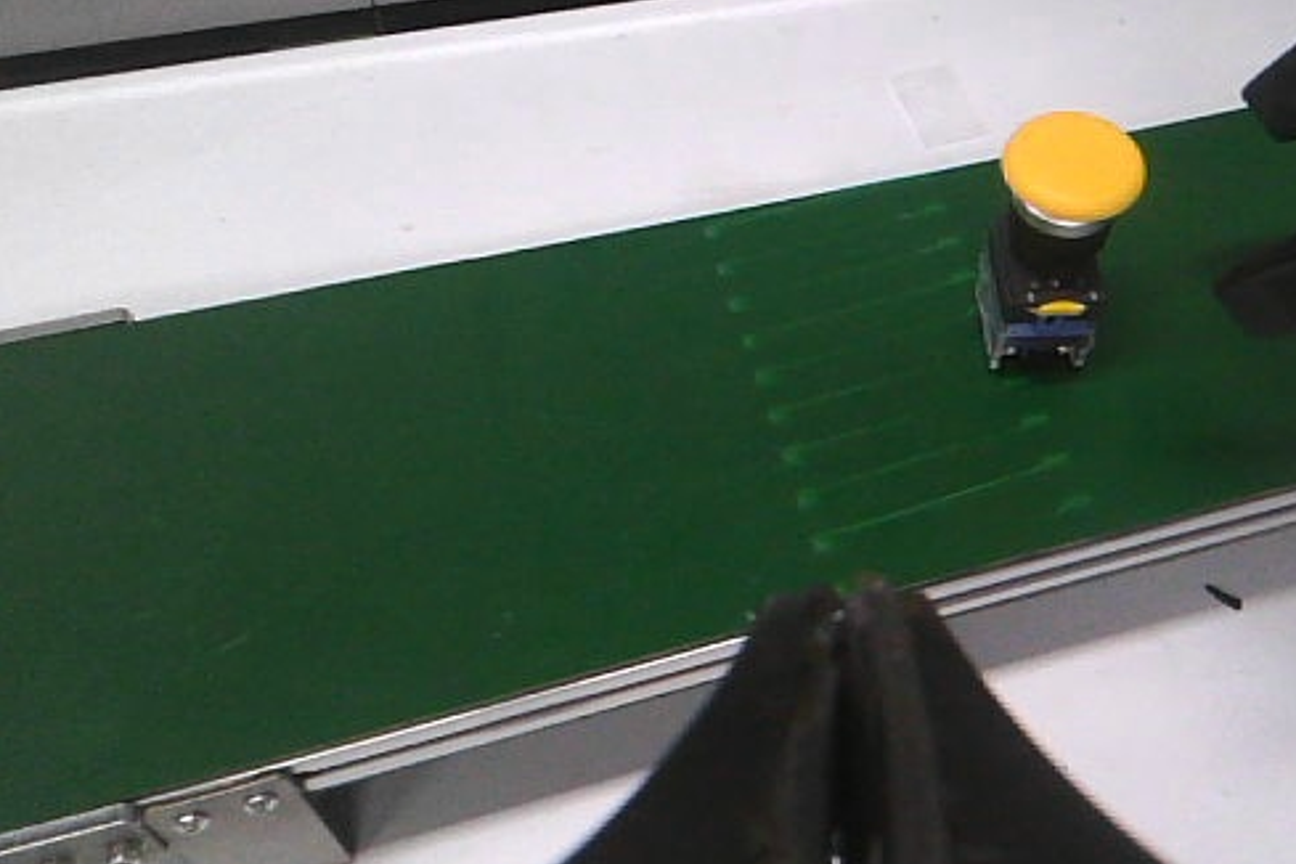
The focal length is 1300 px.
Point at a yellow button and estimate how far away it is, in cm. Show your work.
Location: (1072, 162)
Opposite edges: (1003, 166), (1143, 166)
Apparent size = 1143 − 1003 = 140 px
Real size ≈ 3.7 cm
Depth = focal length × real size / apparent size = 1300 × 3.7 / 140 = 34.4 cm
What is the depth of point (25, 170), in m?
0.511
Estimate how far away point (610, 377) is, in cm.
38.5
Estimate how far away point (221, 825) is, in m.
0.321
